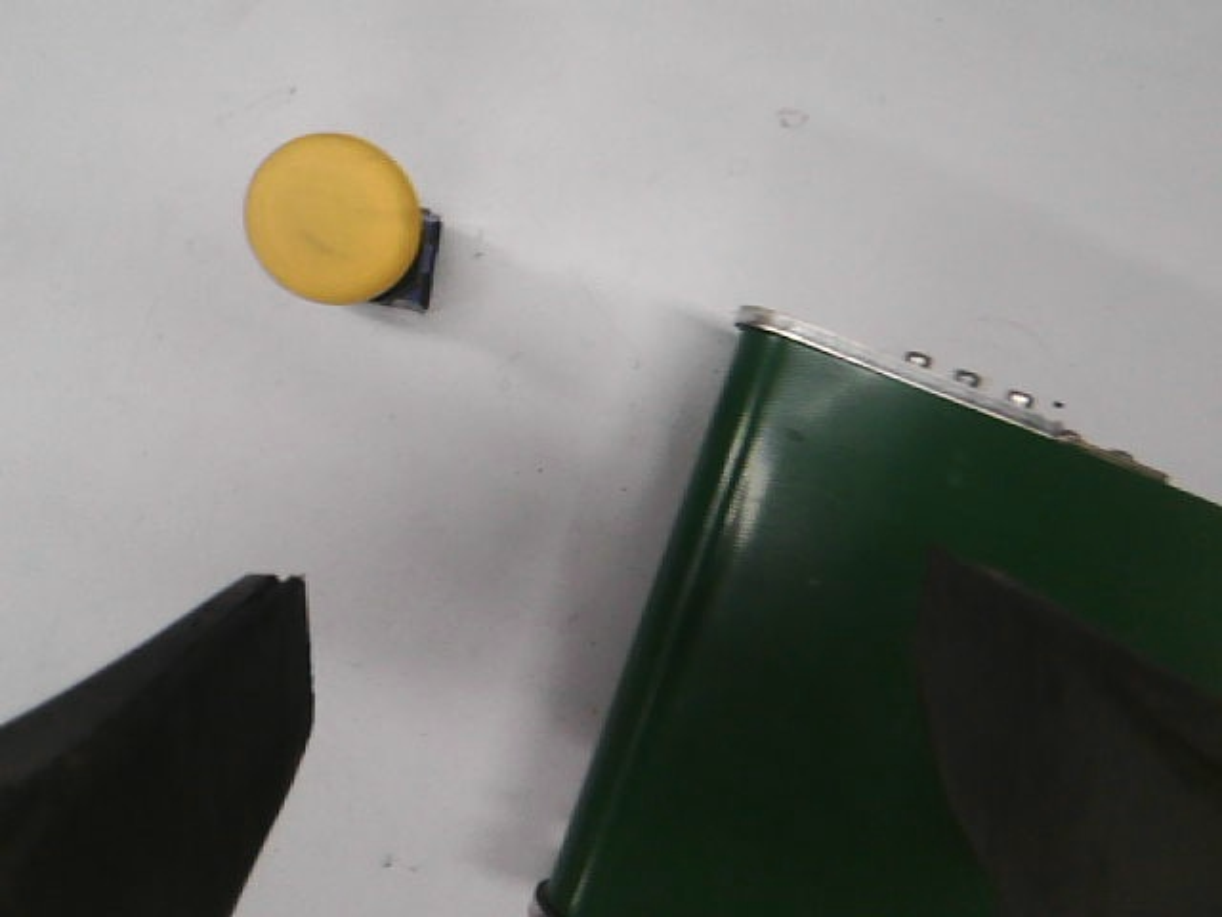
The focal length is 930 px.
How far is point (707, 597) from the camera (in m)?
0.225
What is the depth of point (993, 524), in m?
0.232
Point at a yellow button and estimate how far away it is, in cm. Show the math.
Pixel: (333, 209)
Edges: (245, 218), (421, 218)
Apparent size = 421 - 245 = 176 px
True size ≈ 3.8 cm
Distance from the camera = focal length × true size / apparent size = 930 × 3.8 / 176 = 20.1 cm
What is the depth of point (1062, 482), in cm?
23.4
